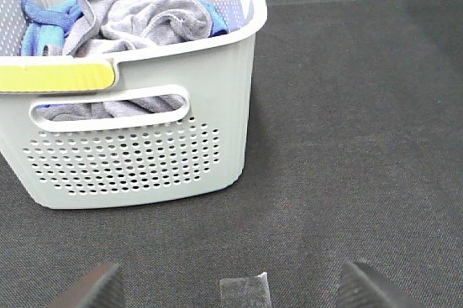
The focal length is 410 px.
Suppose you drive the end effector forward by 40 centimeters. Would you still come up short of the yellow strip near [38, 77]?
no
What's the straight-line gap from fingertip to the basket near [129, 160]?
27.5 centimeters
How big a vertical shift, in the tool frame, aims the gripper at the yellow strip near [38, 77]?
up 3.8 centimeters
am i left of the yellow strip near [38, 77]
no
